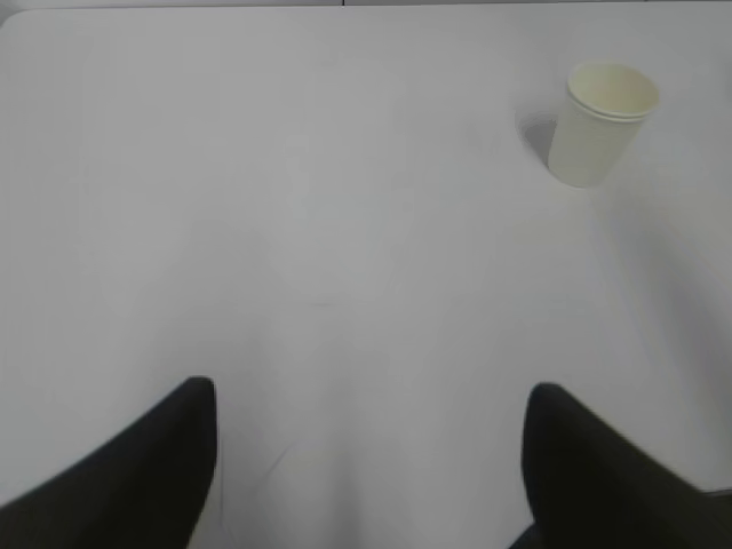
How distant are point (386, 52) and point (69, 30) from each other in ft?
1.102

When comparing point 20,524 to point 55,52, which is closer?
point 20,524

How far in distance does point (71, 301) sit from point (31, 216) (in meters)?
0.094

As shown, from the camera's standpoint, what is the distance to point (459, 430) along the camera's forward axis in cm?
34.9

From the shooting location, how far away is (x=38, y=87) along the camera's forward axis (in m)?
0.539

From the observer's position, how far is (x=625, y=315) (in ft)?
1.331

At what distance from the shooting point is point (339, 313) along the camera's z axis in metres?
0.397

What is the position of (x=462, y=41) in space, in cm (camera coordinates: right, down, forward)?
(10.5, -23.3, 61.6)

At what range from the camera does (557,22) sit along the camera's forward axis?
0.646m

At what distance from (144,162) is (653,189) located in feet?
1.430

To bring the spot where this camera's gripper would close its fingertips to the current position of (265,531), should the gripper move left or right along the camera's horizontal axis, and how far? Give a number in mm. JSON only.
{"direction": "left", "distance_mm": 57}

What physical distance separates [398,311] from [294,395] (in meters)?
0.094

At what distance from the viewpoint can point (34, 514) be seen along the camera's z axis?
70 mm

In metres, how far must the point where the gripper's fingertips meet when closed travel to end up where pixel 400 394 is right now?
0.249

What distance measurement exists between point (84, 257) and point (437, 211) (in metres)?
0.273

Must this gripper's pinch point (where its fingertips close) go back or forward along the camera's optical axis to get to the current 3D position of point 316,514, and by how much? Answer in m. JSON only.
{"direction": "forward", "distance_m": 0.196}

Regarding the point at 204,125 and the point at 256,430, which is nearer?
the point at 256,430

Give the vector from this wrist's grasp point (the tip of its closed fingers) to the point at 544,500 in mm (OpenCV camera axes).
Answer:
(32, 15, -13)

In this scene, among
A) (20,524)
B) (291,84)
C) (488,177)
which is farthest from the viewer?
(291,84)

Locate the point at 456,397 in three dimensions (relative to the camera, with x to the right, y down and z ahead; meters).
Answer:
(0.058, 0.091, 0.362)

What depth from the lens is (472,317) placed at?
1.312 feet

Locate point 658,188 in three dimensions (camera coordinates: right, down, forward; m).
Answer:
(0.250, -0.058, 0.486)

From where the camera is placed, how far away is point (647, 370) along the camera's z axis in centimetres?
37.9

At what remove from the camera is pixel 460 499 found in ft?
1.063

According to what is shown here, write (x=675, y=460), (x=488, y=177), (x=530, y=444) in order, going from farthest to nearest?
(x=488, y=177) → (x=675, y=460) → (x=530, y=444)

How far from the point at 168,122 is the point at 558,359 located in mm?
389

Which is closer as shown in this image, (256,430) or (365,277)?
(256,430)
